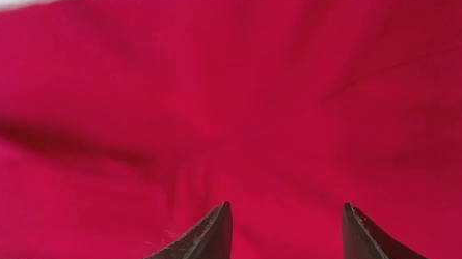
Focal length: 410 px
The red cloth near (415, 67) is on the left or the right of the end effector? Right
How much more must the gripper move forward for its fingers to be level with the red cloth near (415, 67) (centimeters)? About 7.5 centimetres
